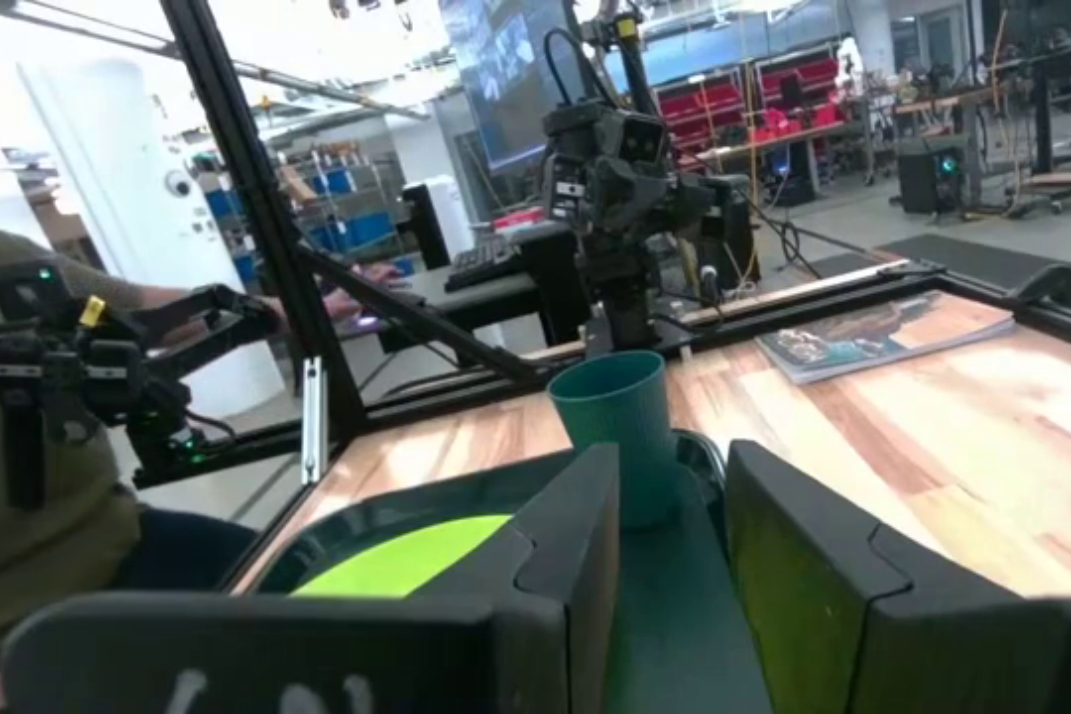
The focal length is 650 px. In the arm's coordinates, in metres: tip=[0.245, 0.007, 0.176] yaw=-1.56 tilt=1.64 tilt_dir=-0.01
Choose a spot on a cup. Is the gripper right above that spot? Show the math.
Cup: pixel (609, 397)
Going straight down, the gripper lands: below the image
Offset right in the image ≈ -0.034 m
Offset up in the image ≈ 0.287 m
Image right, in the arm's axes = (cos(yaw), sin(yaw)) = (cos(-1.56), sin(-1.56)) = (0.011, -1.000)
Image up, in the arm's axes = (-sin(yaw), cos(yaw)) = (1.000, 0.011)
Move = offset right × image right + offset up × image up = -0.034 × (0.011, -1.000) + 0.287 × (1.000, 0.011) = (0.287, 0.037) m
Target = tip + move = (0.245, 0.007) + (0.287, 0.037) = (0.532, 0.044) m
Distance to move = √(0.287² + 0.037²) = 0.289 m
Lined up (within 0.02 m)? 0.289 ≥ 0.02, so no
